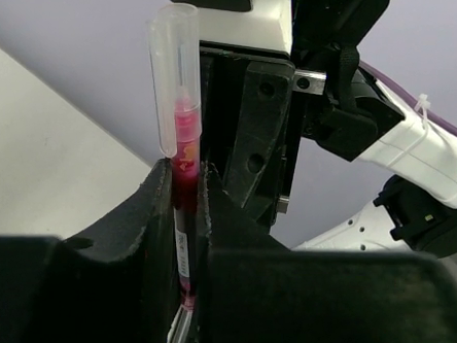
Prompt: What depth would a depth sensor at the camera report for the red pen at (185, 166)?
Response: Around 0.131 metres

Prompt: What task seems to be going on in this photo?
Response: Robot handling a capped pen

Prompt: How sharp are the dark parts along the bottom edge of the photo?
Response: Blurry and out of focus

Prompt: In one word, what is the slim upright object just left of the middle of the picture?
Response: Pen

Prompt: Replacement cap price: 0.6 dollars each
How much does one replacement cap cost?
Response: One replacement cap costs 0.6 dollars.

